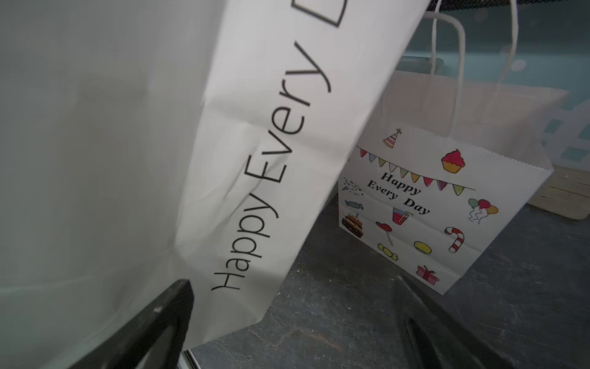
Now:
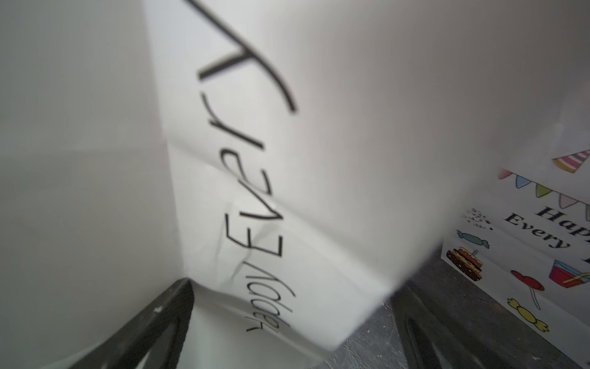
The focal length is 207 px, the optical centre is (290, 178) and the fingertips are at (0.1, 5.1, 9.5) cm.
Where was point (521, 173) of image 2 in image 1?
[371, 151]
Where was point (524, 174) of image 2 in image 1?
[372, 151]
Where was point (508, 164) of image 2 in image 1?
[364, 146]
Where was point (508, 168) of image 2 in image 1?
[364, 148]
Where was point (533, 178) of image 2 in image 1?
[376, 154]
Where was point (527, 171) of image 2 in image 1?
[373, 149]
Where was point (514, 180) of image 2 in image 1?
[368, 157]
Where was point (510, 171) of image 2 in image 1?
[365, 150]
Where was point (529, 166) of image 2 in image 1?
[373, 146]
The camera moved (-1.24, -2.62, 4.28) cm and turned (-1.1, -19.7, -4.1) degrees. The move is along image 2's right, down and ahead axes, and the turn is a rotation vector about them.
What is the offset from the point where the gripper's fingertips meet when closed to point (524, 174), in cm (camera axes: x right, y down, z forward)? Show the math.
Match in image 1: (372, 151)
Lens distortion: small
Without the rotation = (372, 151) rotated by (1.1, 19.7, 4.1) degrees = (475, 150)
Parallax in x = 475 - 524 = -49 px
Pixels from centre = 475 - 290 = 185 px
Depth = (focal length * move right - pixels from centre * move ahead) / parallax = (207 * (-1.24) - 185 * 4.28) / (-49) = (-256.68 - 791.8) / (-49) = -1048.48 / (-49) = 21.4 cm
Right of the camera ≈ 24.4 cm
Down from the camera ≈ -0.4 cm
Offset = (right, down, depth) - fingertips = (24.4, -0.4, 21.4) - (0.1, 5.1, 9.5) = (24.3, -5.5, 11.9) cm
Between the fingers? no
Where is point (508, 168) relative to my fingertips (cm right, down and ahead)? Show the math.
Match in image 1: (364, 148)
Lens distortion: small
Without the rotation = (364, 148) rotated by (1.1, 19.7, 4.1) degrees = (463, 146)
Parallax in x = 463 - 508 = -45 px
Pixels from centre = 463 - 290 = 173 px
Depth = (focal length * move right - pixels from centre * move ahead) / parallax = (207 * (-1.24) - 173 * 4.28) / (-45) = (-256.68 - 740.44) / (-45) = -997.12 / (-45) = 22.2 cm
Right of the camera = (x - centre x) * depth / focal length = (508 - 290) * 22.2 / 207 = 23.4 cm
Down from the camera = (y - centre y) * depth / focal length = (168 - 178) * 22.2 / 207 = -1.1 cm
Offset = (right, down, depth) - fingertips = (23.4, -1.1, 22.2) - (0.1, 5.1, 9.5) = (23.3, -6.2, 12.7) cm
Between the fingers? no
